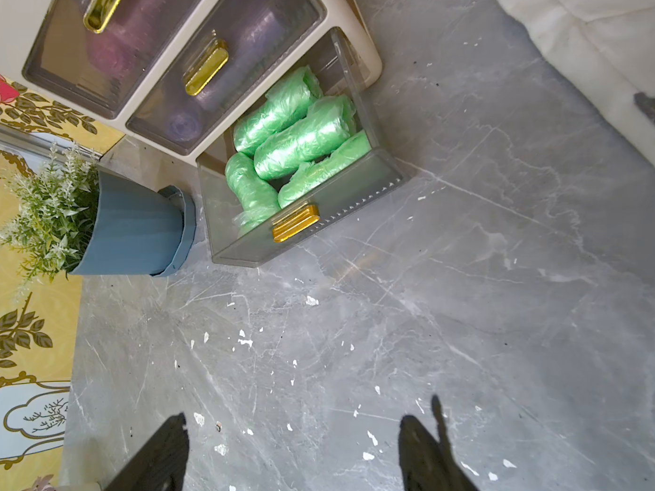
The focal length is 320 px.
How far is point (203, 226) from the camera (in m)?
0.452
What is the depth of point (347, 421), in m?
0.268
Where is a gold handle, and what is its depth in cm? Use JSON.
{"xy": [304, 217], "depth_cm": 26.8}
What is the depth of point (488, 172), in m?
0.234
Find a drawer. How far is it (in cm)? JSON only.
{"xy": [270, 9], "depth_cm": 22.9}
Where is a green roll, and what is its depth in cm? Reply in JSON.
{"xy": [295, 92], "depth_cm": 30.1}
